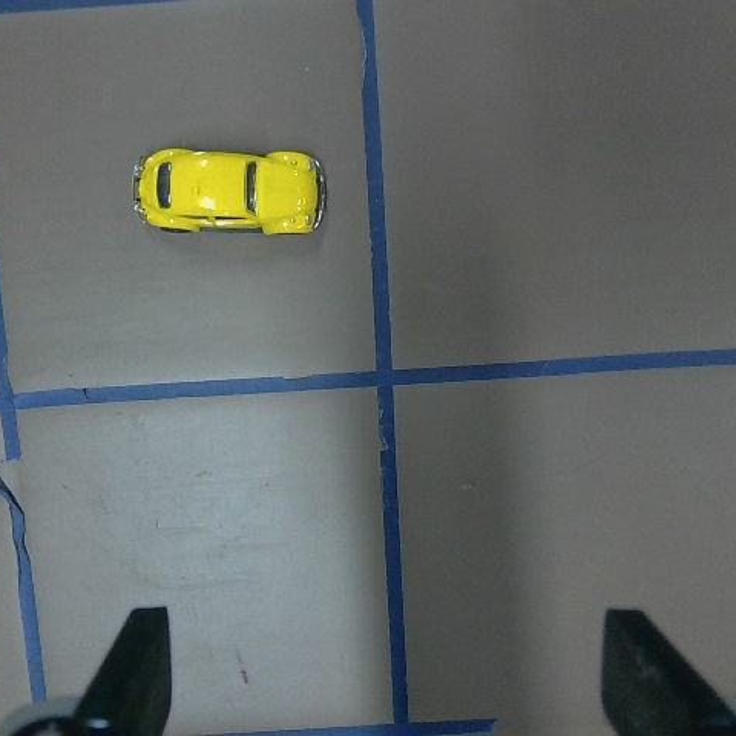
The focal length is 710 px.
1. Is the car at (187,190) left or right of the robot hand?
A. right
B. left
B
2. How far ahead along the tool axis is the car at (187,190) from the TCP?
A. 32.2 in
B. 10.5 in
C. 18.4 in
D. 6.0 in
B
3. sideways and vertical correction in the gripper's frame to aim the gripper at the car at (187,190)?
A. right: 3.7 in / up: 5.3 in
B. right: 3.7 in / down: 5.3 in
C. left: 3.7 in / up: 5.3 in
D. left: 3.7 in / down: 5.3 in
C
